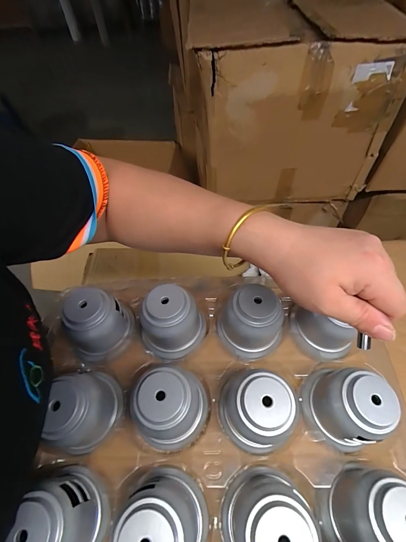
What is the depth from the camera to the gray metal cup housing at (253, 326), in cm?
37.9
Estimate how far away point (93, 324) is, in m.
0.340
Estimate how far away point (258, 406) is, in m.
0.277
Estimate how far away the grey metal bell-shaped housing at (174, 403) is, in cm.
31.8
